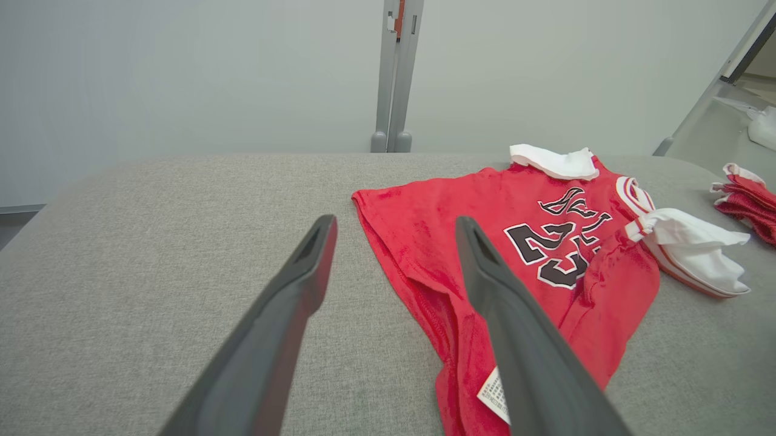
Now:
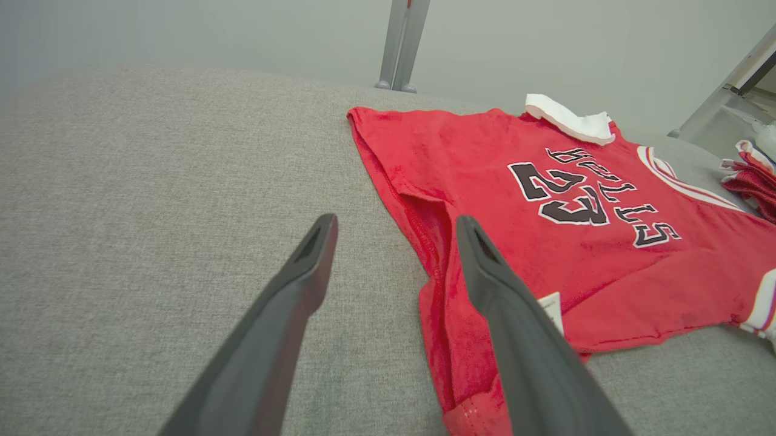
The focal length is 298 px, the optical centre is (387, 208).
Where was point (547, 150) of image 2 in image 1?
[539, 203]
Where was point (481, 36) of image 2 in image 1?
[466, 79]
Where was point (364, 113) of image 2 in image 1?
[367, 195]
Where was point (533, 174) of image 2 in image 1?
[528, 235]
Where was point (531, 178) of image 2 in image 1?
[527, 240]
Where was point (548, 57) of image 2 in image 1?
[532, 88]
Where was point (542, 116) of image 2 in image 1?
[528, 163]
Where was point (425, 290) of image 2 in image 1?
[440, 377]
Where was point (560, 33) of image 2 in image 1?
[541, 66]
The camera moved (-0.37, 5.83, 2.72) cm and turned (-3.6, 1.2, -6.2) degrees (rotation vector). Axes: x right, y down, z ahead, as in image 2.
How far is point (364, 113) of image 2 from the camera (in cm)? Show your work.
Same point in image 1: (367, 195)
Lens distortion: small
Corrected for the turn = (367, 195) rotated by (3.6, -1.2, 6.2) degrees = (363, 174)
Shift in y = 174 - 113 = 61 px
Pixels from centre = 174 - 208 = -34 px
Depth = (focal length · move down - pixels from centre · move ahead) / shift = (298 · 5.83 - (-34) · 2.72) / 61 = (1737.34 - (-92.48)) / 61 = 1829.82 / 61 = 30.0 cm
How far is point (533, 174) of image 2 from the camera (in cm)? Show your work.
Same point in image 1: (528, 235)
Lens distortion: small
Corrected for the turn = (528, 235) rotated by (3.6, -1.2, 6.2) degrees = (517, 231)
Shift in y = 231 - 174 = 57 px
Pixels from centre = 231 - 208 = 23 px
Depth = (focal length · move down - pixels from centre · move ahead) / shift = (298 · 5.83 - 23 · 2.72) / 57 = (1737.34 - 62.56) / 57 = 1674.78 / 57 = 29.4 cm
